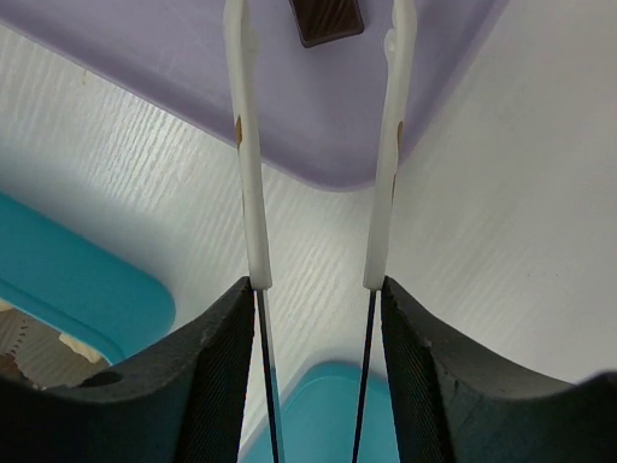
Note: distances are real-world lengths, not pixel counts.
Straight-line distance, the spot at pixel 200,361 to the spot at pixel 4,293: 14.8 cm.
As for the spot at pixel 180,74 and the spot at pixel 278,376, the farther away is the spot at pixel 278,376.
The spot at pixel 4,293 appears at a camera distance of 19.2 cm.
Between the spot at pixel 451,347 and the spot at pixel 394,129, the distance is 12.9 cm.
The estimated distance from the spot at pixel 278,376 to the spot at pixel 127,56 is 18.0 cm.
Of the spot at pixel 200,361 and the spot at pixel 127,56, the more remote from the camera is the spot at pixel 127,56.
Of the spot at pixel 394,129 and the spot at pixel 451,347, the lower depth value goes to the spot at pixel 451,347.
